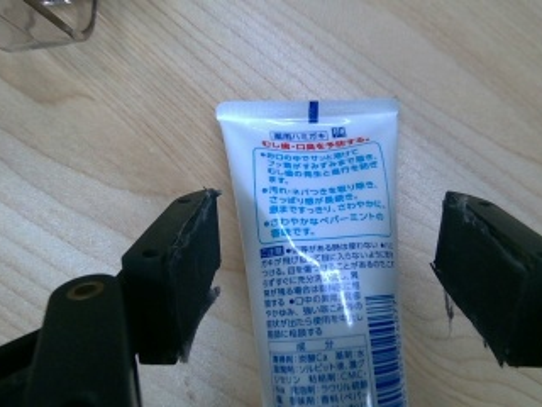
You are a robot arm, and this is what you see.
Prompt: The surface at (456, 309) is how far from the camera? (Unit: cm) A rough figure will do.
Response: ~13cm.

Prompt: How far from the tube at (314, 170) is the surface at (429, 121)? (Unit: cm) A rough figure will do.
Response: ~5cm.

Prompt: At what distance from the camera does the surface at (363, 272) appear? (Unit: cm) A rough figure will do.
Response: ~10cm.

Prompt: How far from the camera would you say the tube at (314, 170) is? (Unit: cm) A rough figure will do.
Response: ~11cm.

